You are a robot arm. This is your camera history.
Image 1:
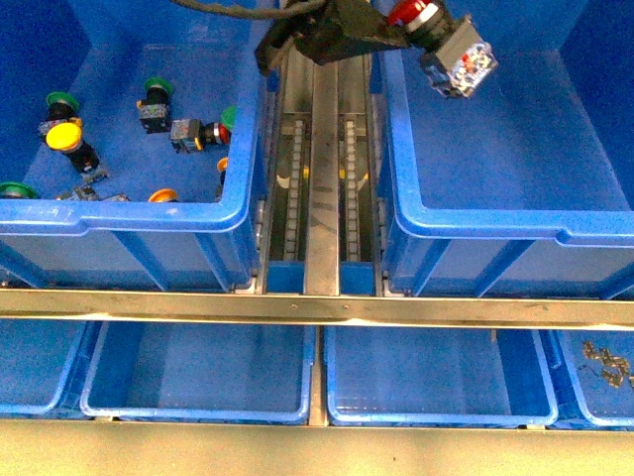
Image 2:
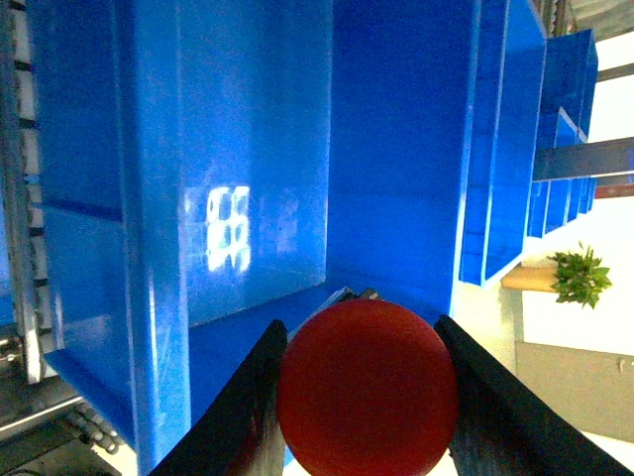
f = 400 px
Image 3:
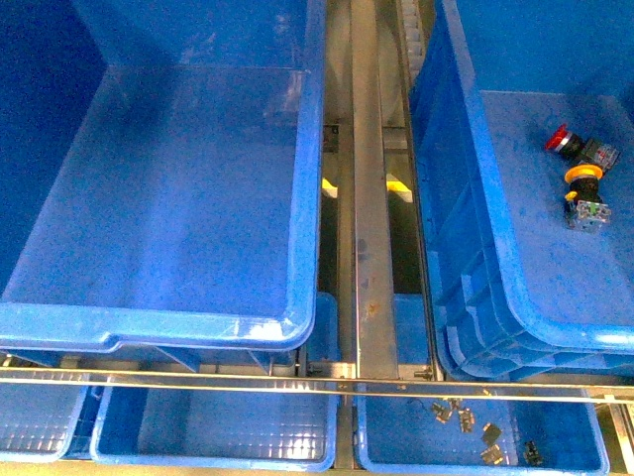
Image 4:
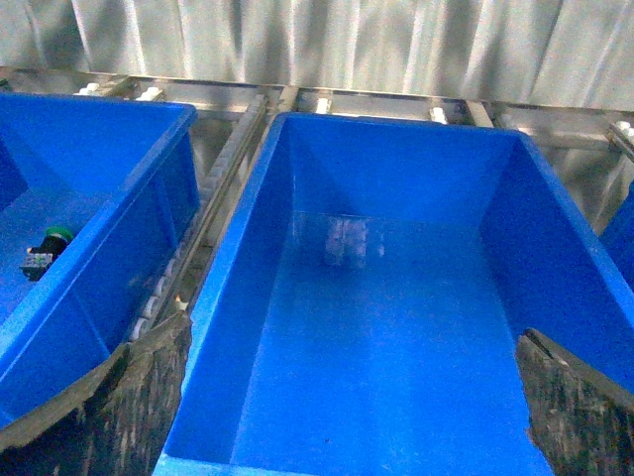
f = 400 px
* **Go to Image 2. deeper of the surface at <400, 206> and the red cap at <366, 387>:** The surface at <400, 206>.
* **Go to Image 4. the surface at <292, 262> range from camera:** 597 millimeters.
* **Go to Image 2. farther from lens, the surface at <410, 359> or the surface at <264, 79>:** The surface at <264, 79>.
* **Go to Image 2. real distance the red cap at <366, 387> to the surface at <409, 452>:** 14 millimeters.
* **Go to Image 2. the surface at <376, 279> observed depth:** 461 millimeters.
